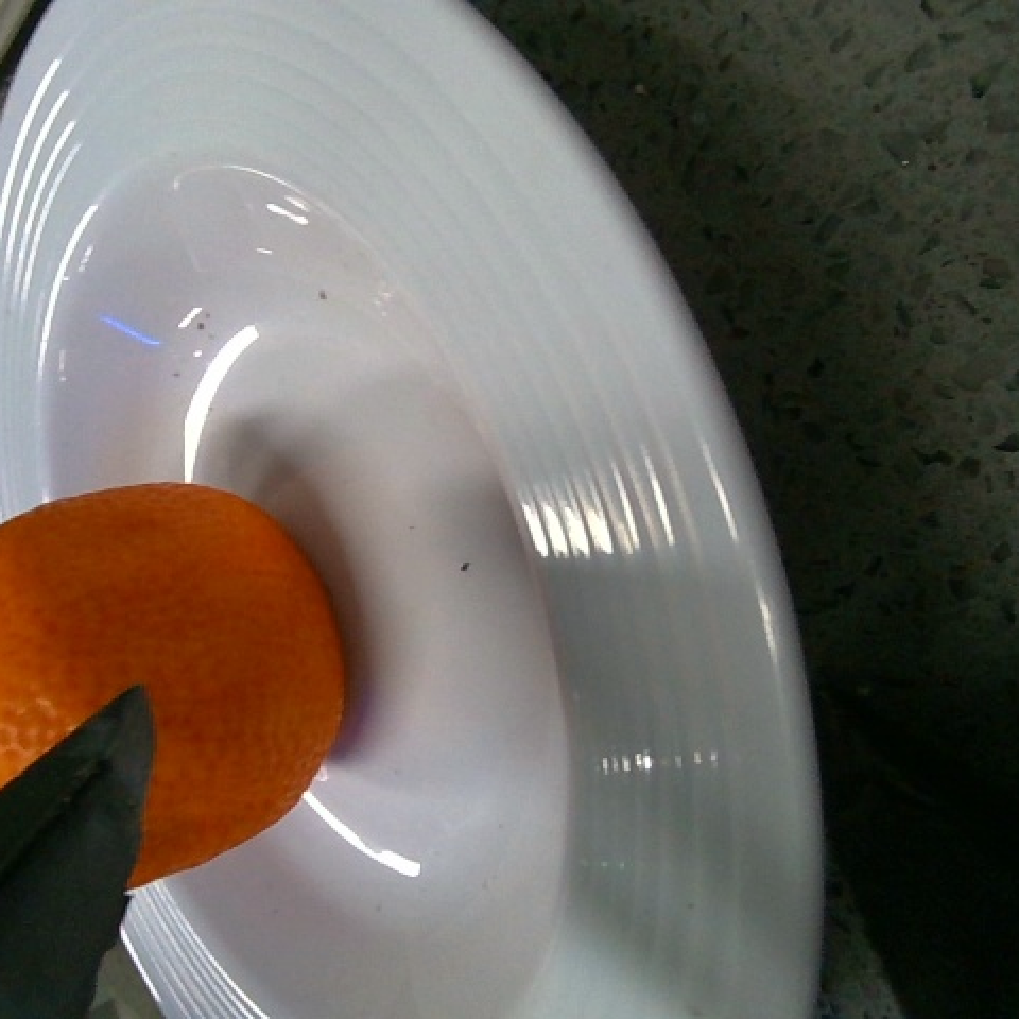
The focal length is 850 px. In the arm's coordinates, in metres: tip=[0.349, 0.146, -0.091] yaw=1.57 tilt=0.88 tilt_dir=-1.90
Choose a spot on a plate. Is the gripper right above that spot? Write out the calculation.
Plate: pixel (308, 260)
Going straight down, the gripper lands at: (609, 645)
Offset right in the picture: about -0.055 m
Offset up in the picture: about 0.052 m
Picture right, in the arm's axes = (cos(yaw), sin(yaw)) = (cos(1.57), sin(1.57)) = (0.001, 1.000)
Picture up, in the arm's axes = (-sin(yaw), cos(yaw)) = (-1.000, 0.001)
Move = offset right * picture right + offset up * picture up = -0.055 * (0.001, 1.000) + 0.052 * (-1.000, 0.001) = (-0.052, -0.055) m
New position = tip + move = (0.349, 0.146) + (-0.052, -0.055) = (0.297, 0.091) m
Length of the move = sqrt((-0.052)^2 + (-0.055)^2) = 0.076 m
Lined up (within 0.02 m)? 0.076 >= 0.02, so no
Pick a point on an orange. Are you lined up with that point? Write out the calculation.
Orange: pixel (173, 589)
Going straight down, the gripper lands at: (609, 645)
Offset right in the picture: about -0.058 m
Offset up in the picture: about 0.000 m
Picture right, in the arm's axes = (cos(yaw), sin(yaw)) = (cos(1.57), sin(1.57)) = (0.001, 1.000)
Picture up, in the arm's axes = (-sin(yaw), cos(yaw)) = (-1.000, 0.001)
Move = offset right * picture right + offset up * picture up = -0.058 * (0.001, 1.000) + 0.000 * (-1.000, 0.001) = (0.000, -0.058) m
New position = tip + move = (0.349, 0.146) + (0.000, -0.058) = (0.349, 0.088) m
Length of the move = sqrt(0.000^2 + (-0.058)^2) = 0.058 m
Lined up (within 0.02 m)? 0.058 >= 0.02, so no
